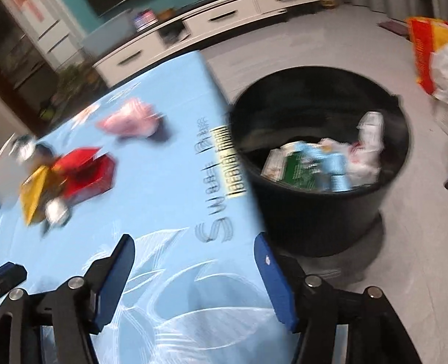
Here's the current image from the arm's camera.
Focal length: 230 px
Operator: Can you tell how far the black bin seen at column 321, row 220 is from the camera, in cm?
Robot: 20.1 cm
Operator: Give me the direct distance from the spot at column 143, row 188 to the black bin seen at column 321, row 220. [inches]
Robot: 8.0 in
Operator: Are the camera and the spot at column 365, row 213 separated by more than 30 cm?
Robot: no
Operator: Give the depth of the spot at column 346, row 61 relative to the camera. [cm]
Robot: 96.0 cm
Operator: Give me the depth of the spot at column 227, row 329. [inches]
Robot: 5.6 in
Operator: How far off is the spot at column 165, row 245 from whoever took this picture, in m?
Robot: 0.203 m
